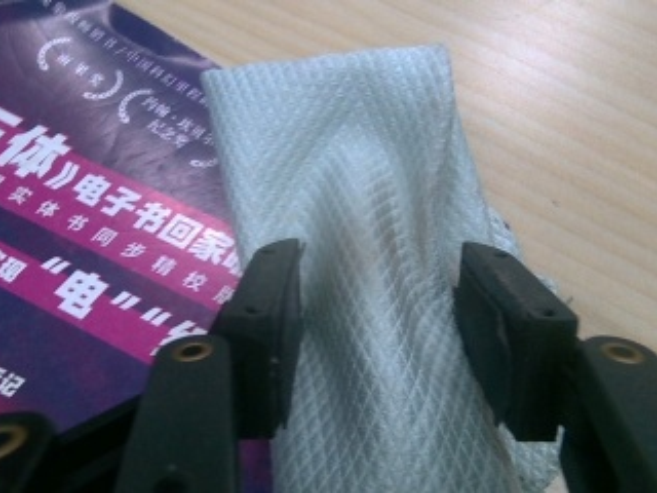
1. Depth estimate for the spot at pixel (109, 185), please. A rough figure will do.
13 centimetres.
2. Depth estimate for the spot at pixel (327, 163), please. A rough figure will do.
10 centimetres.
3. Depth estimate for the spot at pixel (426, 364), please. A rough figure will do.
8 centimetres.
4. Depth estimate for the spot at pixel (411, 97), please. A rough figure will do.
10 centimetres.
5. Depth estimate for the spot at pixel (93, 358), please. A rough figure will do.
11 centimetres.
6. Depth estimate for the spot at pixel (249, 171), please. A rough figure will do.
11 centimetres.
